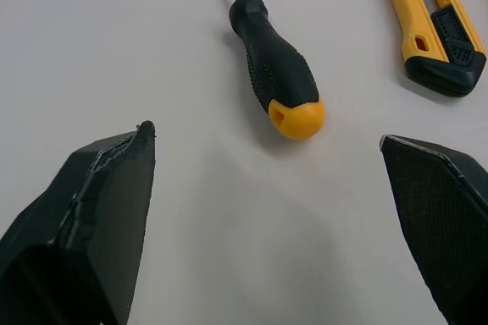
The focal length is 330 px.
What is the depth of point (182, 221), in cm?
12.7
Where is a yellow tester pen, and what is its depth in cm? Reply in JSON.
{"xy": [443, 48], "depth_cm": 16.0}
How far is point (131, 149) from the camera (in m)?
0.077
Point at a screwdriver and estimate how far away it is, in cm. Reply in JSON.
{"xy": [285, 88], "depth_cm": 14.0}
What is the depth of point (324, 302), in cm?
10.7
